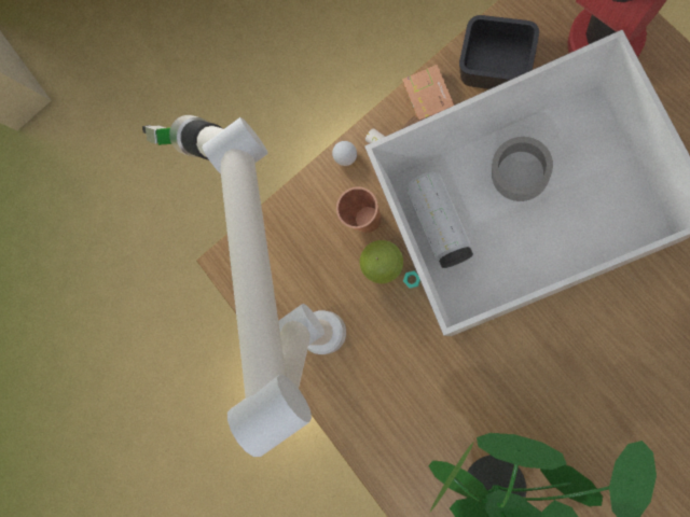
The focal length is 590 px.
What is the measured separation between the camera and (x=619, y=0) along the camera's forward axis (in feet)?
2.632

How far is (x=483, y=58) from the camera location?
102.6cm

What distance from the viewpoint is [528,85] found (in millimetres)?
863

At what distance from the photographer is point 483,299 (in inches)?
38.16

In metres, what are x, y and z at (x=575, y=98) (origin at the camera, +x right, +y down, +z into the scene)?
(0.389, -0.271, 0.979)

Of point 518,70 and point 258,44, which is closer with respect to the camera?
point 518,70

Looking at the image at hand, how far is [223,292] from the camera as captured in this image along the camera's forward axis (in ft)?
3.547

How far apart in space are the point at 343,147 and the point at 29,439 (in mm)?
1427

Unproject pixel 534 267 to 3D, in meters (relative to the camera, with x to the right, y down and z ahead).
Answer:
(0.311, 0.015, 0.957)

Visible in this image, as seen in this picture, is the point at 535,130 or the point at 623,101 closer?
the point at 623,101

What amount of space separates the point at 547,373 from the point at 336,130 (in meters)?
1.038

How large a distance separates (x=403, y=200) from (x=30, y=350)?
55.02 inches

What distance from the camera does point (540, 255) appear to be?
0.957m

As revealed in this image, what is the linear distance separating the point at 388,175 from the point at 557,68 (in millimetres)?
320

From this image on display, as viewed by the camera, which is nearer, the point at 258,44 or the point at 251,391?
the point at 251,391

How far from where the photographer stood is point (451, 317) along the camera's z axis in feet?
3.208

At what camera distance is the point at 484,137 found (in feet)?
3.301

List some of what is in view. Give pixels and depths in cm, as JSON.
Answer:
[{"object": "box", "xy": [428, 93], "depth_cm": 101.6}, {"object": "jar", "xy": [439, 220], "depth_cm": 94.3}, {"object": "ball", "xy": [344, 153], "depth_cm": 102.0}]
